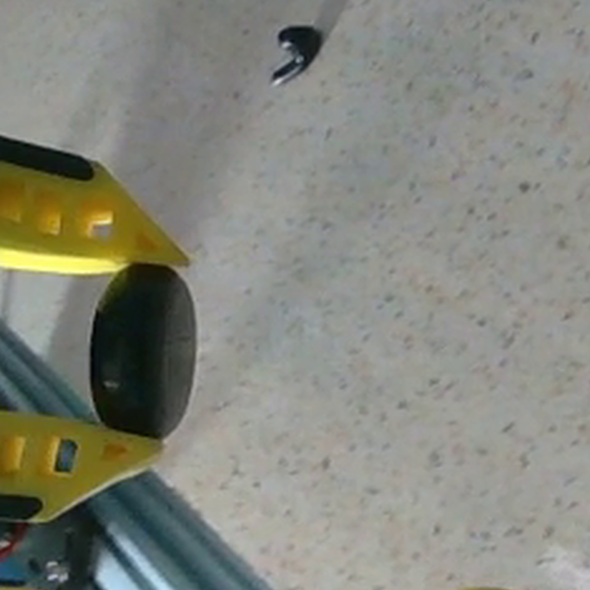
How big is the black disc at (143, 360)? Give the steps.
True size ≈ 4.4 cm
Opposite edges: (143, 264), (143, 435)
Size in pixels = 435 - 264 = 171 px
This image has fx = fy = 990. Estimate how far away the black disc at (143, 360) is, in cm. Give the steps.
Depth = focal length × true size / size in pixels = 990 × 4.4 / 171 = 25.5 cm
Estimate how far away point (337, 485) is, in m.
0.382
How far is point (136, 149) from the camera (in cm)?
53.7
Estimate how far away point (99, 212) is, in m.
0.253
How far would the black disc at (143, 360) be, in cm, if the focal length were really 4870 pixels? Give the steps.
Depth = focal length × true size / size in pixels = 4870 × 4.4 / 171 = 125.3 cm
